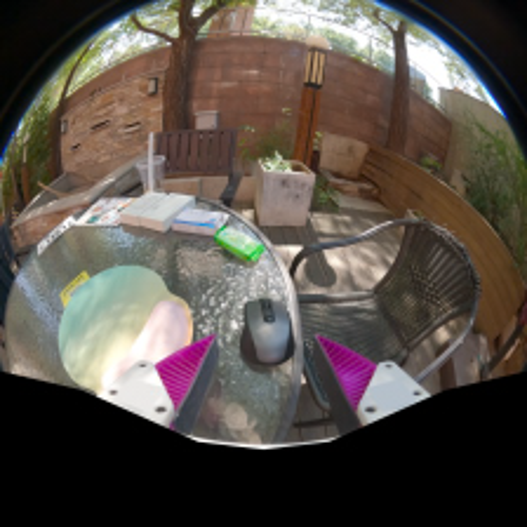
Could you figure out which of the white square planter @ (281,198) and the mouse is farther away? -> My answer is the white square planter.
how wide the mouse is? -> Around 0.054 m across.
